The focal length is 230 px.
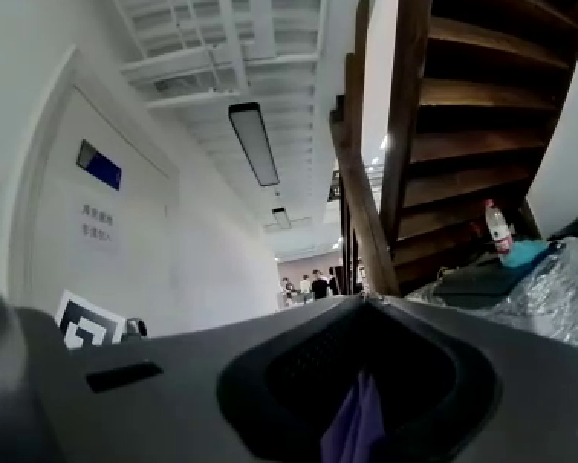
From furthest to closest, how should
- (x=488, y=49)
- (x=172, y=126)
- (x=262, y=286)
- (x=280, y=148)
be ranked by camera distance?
1. (x=262, y=286)
2. (x=280, y=148)
3. (x=172, y=126)
4. (x=488, y=49)

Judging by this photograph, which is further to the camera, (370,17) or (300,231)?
(300,231)

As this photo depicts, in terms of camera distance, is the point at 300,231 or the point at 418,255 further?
the point at 300,231

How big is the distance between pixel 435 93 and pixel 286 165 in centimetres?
223.1

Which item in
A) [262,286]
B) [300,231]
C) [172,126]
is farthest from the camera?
[300,231]

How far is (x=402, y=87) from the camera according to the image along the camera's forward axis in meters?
0.730

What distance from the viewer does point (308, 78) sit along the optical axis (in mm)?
1498

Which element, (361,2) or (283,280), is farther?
(283,280)

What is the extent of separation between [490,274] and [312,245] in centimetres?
518.9

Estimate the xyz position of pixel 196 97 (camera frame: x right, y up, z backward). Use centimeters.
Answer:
(-59.6, 76.1, -126.9)

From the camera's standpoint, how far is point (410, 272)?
1.552m

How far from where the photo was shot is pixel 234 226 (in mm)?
3094

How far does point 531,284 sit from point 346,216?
1.676 metres

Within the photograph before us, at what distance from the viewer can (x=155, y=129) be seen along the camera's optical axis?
4.627ft

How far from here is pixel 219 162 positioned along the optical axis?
2.552 metres

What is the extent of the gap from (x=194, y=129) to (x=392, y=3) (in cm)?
179.8

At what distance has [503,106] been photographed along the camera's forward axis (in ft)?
2.257

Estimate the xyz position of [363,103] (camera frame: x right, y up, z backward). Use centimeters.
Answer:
(37.5, 70.1, -108.9)

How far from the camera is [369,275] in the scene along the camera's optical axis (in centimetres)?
132.8

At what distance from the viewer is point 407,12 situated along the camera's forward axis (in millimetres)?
534

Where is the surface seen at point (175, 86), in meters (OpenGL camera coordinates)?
(-0.859, 0.950, -1.445)

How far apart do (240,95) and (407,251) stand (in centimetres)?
149.7

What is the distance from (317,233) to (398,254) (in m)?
3.945
